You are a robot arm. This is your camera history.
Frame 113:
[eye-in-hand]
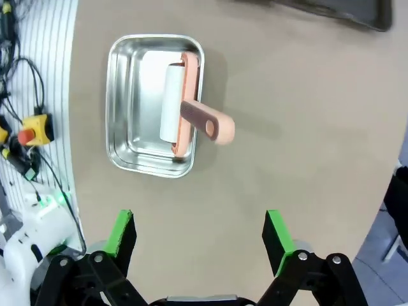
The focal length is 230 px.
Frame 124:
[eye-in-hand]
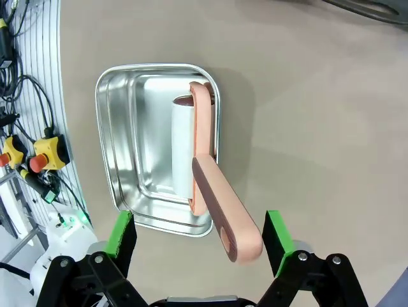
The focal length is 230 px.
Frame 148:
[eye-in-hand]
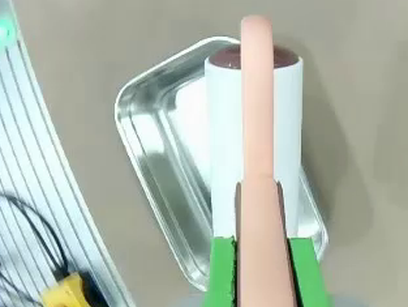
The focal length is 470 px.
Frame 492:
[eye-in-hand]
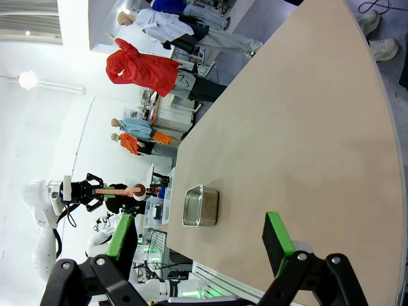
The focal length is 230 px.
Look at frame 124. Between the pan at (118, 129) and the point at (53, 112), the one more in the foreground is the pan at (118, 129).
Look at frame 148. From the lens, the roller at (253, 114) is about 6.5 inches away.
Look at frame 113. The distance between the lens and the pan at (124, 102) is 13.0 inches.
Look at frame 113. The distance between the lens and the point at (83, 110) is 14.0 inches.
